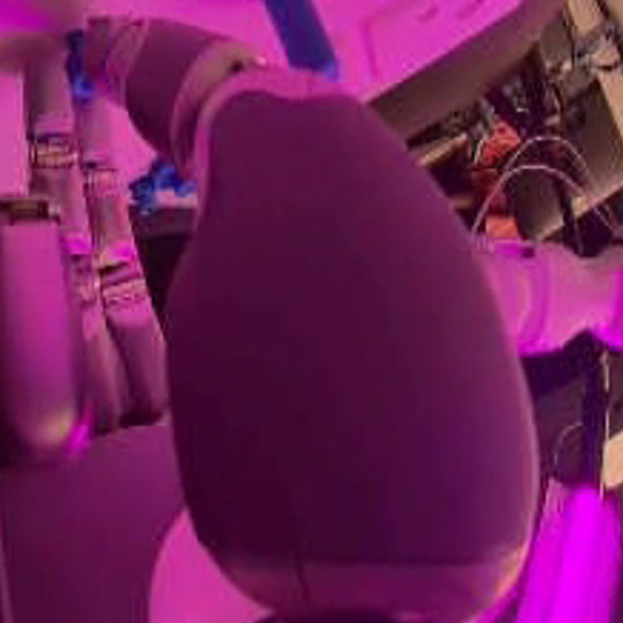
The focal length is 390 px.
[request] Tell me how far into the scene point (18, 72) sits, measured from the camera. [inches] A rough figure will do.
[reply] around 4 inches
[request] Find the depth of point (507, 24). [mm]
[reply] around 364 millimetres
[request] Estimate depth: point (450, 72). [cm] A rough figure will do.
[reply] around 43 centimetres
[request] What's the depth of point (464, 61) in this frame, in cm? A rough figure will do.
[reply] around 41 centimetres
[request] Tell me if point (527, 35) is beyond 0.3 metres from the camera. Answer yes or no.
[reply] yes
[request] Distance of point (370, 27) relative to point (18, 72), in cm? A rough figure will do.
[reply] around 19 centimetres
